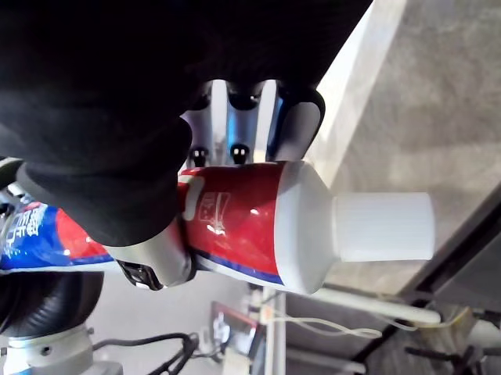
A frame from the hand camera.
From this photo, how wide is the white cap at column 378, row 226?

30 mm

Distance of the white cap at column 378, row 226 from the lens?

75 mm

